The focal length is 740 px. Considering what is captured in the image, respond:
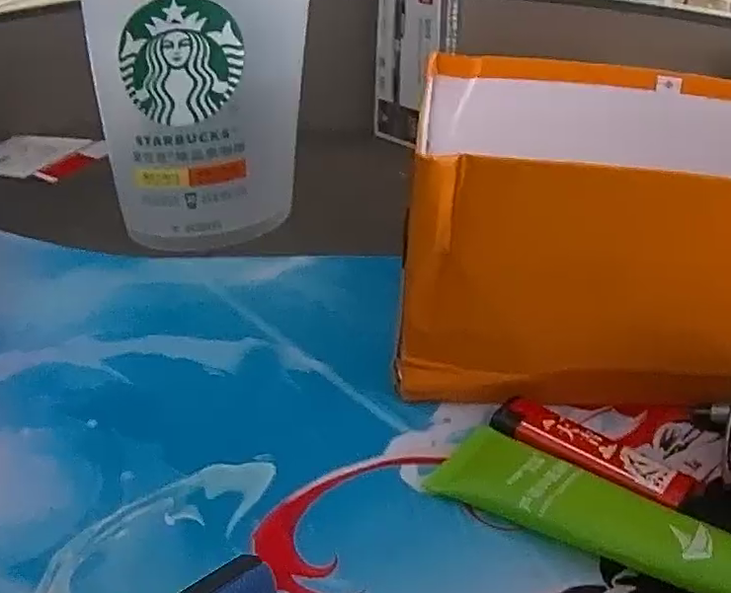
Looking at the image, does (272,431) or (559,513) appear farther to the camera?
(272,431)

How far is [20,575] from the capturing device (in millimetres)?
221

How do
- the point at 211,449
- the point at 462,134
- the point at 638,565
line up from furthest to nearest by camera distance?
the point at 462,134, the point at 211,449, the point at 638,565

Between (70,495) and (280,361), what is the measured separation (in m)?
0.113

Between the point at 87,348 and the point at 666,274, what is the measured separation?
26.3cm

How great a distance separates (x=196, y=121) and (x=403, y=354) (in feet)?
0.631

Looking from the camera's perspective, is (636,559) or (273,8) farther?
(273,8)

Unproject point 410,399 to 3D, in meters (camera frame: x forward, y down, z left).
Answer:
(0.298, 0.042, -0.018)

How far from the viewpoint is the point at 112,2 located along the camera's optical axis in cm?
35.7

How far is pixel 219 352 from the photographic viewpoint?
33.5 centimetres

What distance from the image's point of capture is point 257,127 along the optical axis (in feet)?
1.354

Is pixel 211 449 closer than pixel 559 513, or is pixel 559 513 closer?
pixel 559 513

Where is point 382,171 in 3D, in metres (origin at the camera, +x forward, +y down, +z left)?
(0.546, -0.093, -0.011)

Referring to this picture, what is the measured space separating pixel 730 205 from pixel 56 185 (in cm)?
49.5

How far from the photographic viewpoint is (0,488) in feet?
0.846

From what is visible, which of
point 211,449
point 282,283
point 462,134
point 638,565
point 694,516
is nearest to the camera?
point 638,565

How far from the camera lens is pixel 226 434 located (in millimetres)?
284

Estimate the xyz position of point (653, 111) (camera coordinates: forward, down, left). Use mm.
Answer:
(417, -117, -170)

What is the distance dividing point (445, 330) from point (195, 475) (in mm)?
109

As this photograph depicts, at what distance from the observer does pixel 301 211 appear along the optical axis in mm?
483

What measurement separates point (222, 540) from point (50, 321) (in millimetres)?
189

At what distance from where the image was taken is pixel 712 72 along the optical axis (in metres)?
0.561

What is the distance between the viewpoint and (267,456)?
272 mm
